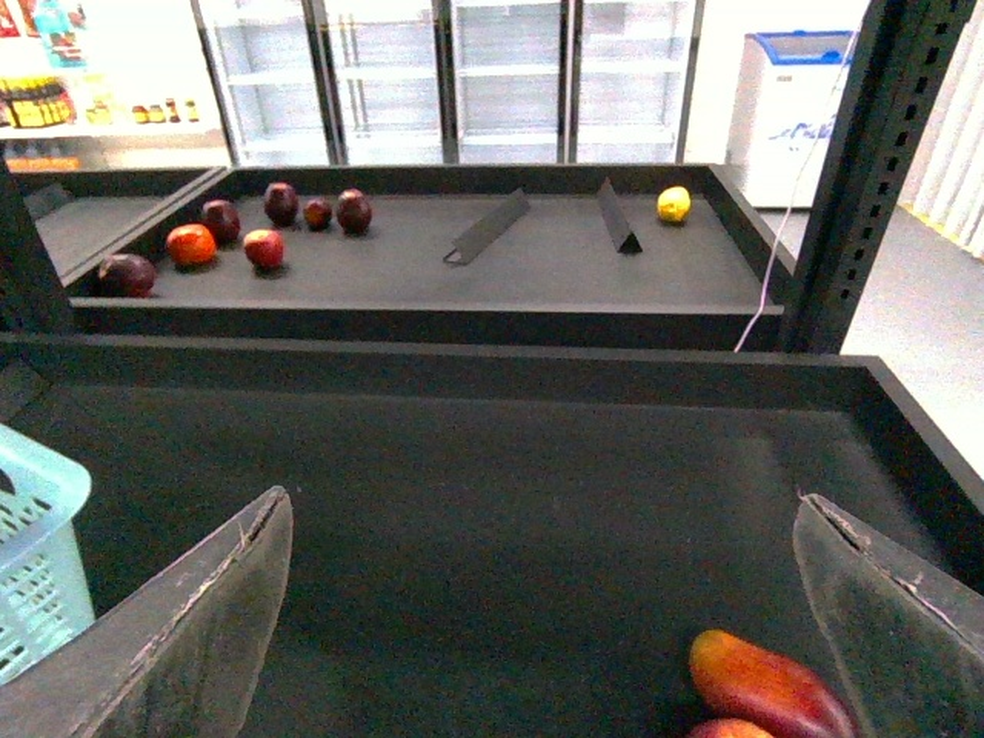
Taking depth into account, the apple at (263, 248) and the orange fruit at (191, 243) are fifteen centimetres apart.
From where the picture was taken, the orange fruit at (191, 243) is about one hundred sixteen centimetres away.
The breadth of the apple is about seven centimetres.
The estimated depth of the dark purple fruit at (126, 275) from the camera is one hundred two centimetres.
The range from the camera to the apple is one hundred fourteen centimetres.
